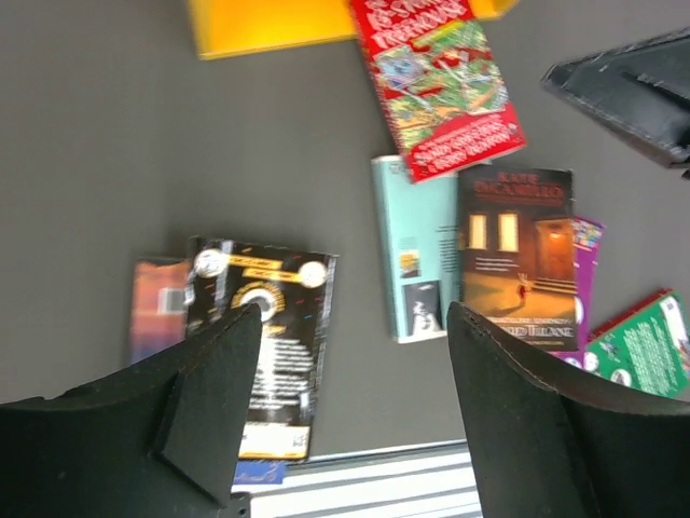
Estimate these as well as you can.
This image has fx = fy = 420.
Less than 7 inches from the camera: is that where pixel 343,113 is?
No.
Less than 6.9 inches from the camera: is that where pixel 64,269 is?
No.
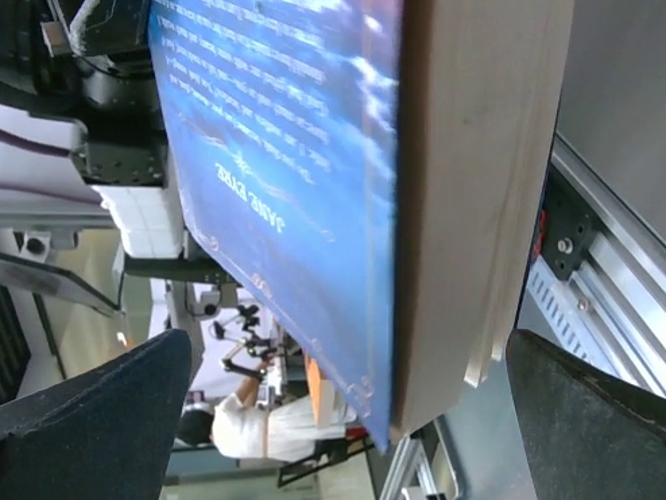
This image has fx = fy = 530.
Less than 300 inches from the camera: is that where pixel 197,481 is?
Yes.
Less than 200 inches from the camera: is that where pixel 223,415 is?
Yes.
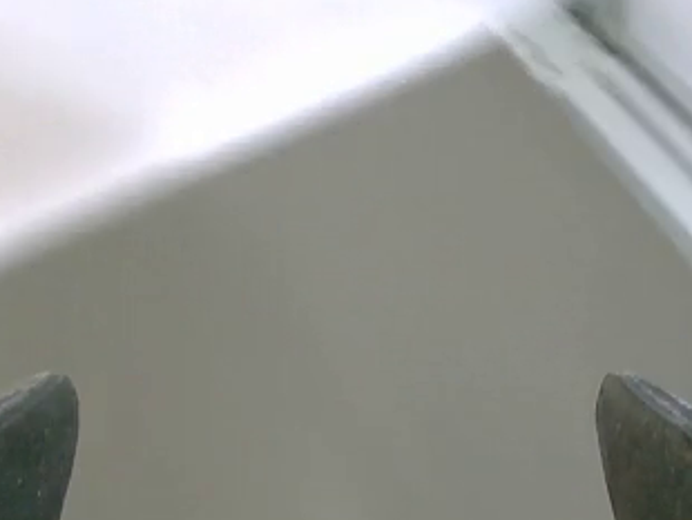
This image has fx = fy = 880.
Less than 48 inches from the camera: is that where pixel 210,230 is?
Yes.
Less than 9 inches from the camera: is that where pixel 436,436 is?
No.
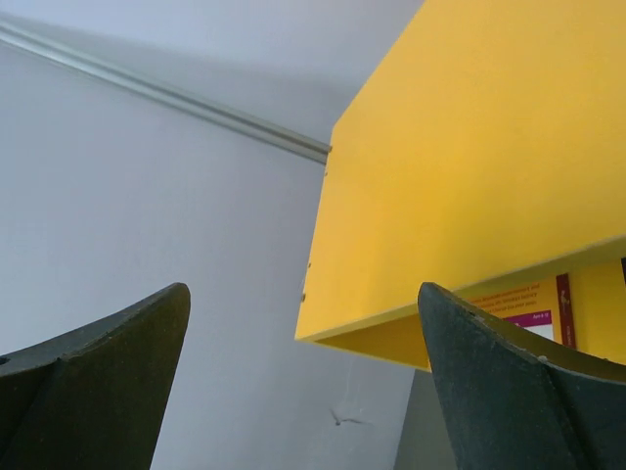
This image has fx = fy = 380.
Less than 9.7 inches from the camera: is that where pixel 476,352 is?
Yes.
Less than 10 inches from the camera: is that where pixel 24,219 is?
No.
